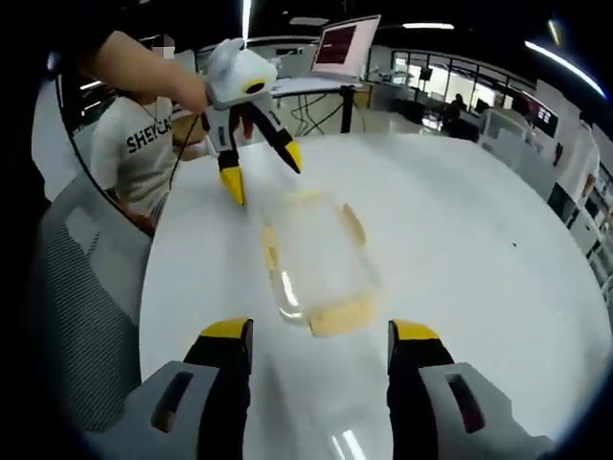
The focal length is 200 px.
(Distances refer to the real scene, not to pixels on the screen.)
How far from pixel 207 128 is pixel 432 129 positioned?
183.61 inches

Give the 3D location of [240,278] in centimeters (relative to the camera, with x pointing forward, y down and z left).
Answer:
(20.8, 4.9, 7.9)

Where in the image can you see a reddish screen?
(346, 42)

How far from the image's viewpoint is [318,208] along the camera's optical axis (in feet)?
0.947

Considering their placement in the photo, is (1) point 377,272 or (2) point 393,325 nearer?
(2) point 393,325

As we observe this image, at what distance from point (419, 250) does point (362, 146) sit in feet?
1.097

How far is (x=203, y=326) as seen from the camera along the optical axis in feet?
0.545

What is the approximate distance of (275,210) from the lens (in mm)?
286

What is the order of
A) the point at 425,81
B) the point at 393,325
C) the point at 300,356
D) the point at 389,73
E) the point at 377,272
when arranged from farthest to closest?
the point at 389,73 > the point at 425,81 > the point at 377,272 > the point at 300,356 > the point at 393,325

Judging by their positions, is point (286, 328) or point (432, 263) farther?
point (432, 263)

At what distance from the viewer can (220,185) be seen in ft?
1.109

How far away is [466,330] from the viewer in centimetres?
15.7

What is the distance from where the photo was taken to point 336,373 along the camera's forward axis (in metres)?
0.143

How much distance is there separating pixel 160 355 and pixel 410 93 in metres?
5.276

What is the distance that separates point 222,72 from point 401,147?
1.592ft

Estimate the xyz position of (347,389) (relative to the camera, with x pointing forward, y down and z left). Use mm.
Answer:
(132, 130, -28)

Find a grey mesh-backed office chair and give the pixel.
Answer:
(81,316)

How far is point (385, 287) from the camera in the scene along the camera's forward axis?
0.202m

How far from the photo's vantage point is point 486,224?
276 mm
